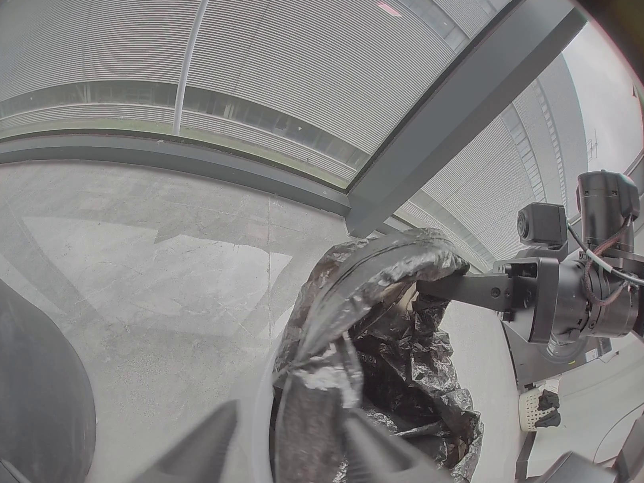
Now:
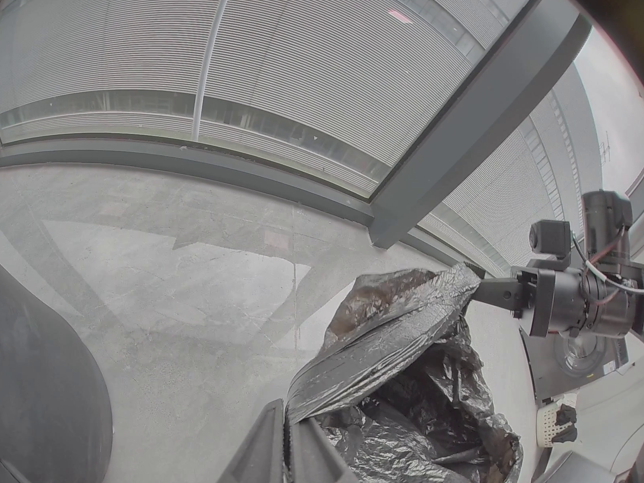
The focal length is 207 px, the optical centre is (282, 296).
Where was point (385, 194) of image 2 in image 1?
[362, 184]
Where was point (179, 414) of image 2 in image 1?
[158, 402]
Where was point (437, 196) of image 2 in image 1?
[415, 183]
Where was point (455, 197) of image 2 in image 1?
[436, 185]
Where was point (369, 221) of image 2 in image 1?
[345, 211]
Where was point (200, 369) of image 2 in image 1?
[177, 358]
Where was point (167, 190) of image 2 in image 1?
[144, 184]
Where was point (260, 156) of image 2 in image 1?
[237, 148]
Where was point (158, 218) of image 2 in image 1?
[135, 213]
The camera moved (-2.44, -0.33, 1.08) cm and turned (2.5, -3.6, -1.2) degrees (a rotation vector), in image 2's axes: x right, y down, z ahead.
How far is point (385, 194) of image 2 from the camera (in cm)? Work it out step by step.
In image 1: (362, 184)
Lens distortion: too large to triangulate
Depth ≈ 55.8 cm
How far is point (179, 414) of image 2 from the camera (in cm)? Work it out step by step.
In image 1: (158, 402)
Lens distortion: too large to triangulate
Depth ≈ 25.5 cm
